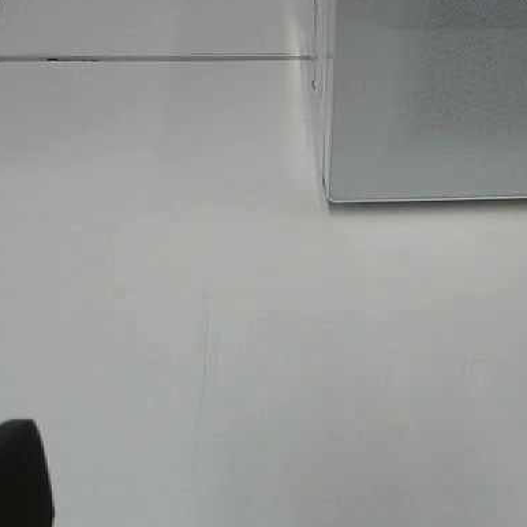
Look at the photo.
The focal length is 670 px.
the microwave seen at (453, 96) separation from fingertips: 0.404 m
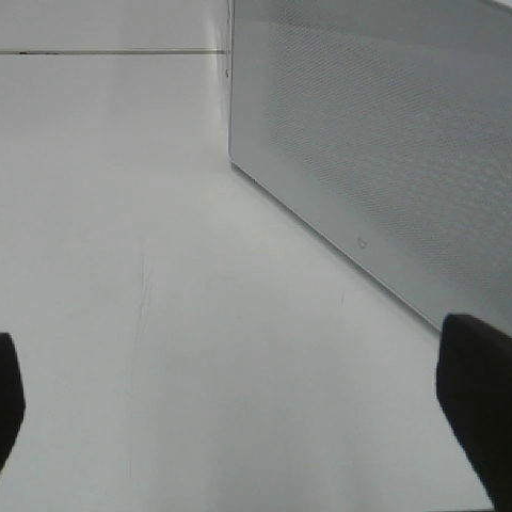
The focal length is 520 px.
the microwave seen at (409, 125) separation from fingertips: 0.282 m
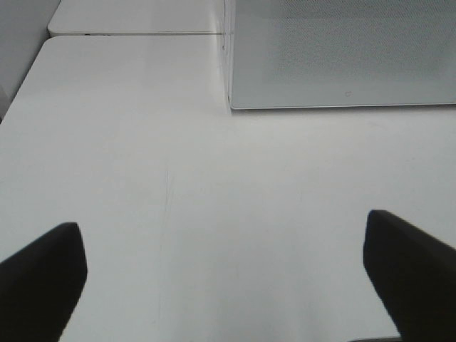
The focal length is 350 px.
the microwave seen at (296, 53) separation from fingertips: 0.407 m
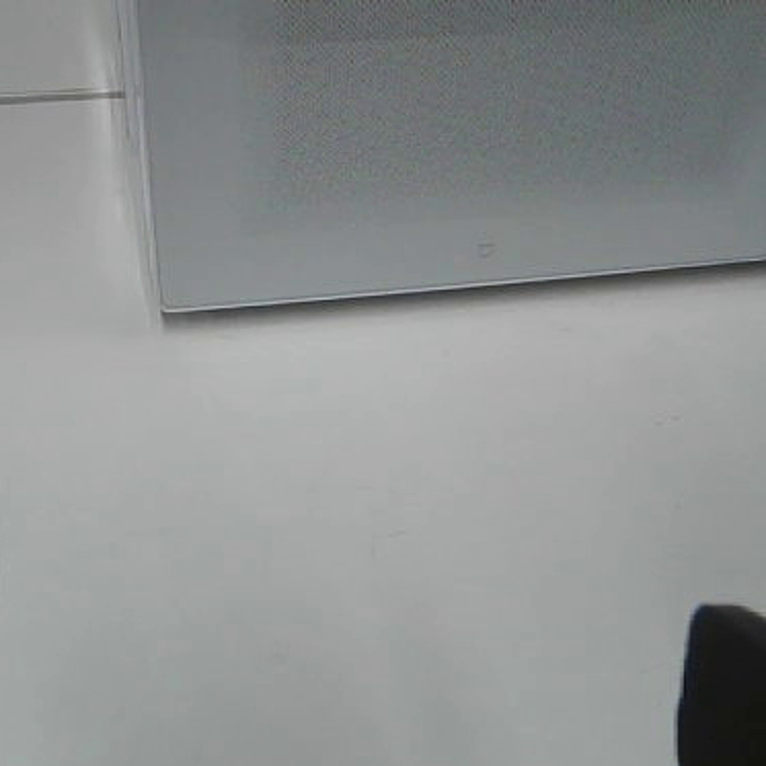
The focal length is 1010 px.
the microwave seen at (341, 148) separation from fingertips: 0.405 m
